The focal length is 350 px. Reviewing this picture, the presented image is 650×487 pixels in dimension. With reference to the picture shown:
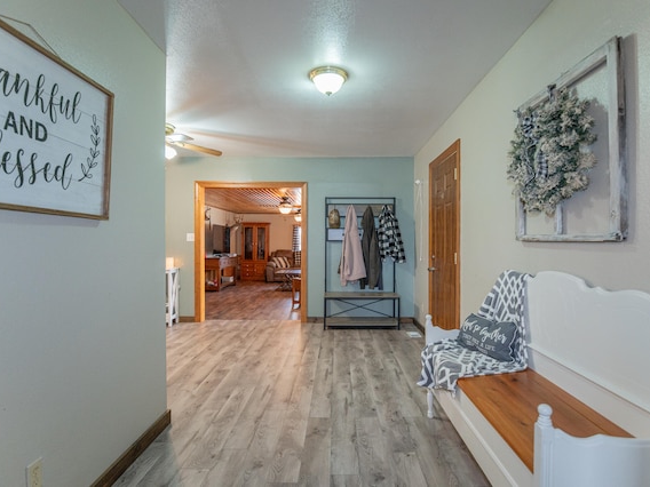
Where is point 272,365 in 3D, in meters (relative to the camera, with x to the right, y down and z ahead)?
(-0.48, 1.14, 3.26)

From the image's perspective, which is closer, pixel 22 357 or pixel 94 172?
pixel 22 357

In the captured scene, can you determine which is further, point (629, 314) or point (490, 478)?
point (490, 478)

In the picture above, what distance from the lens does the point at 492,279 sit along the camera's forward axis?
2.41 metres

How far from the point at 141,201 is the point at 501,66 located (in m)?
2.42

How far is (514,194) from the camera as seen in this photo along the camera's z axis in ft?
6.67

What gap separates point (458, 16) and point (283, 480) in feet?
8.44

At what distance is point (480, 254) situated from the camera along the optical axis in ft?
8.62

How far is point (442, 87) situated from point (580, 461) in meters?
2.55

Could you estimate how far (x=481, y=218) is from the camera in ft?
8.56

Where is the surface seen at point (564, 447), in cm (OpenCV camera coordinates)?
(72, 61, 101)

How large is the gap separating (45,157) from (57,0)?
65 cm

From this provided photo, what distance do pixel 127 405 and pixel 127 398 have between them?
0.11ft

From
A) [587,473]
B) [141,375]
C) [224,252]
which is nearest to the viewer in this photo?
[587,473]

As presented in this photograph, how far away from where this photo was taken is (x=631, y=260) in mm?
1243

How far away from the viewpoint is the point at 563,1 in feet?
5.38

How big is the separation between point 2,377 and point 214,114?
276cm

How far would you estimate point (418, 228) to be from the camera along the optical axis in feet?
15.2

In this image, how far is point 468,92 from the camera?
2774 millimetres

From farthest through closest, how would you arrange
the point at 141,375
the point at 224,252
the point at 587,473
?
1. the point at 224,252
2. the point at 141,375
3. the point at 587,473

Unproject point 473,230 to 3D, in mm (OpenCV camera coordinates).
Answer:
(1206, -107, 2759)

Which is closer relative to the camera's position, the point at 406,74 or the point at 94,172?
the point at 94,172

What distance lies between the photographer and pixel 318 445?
6.48 ft
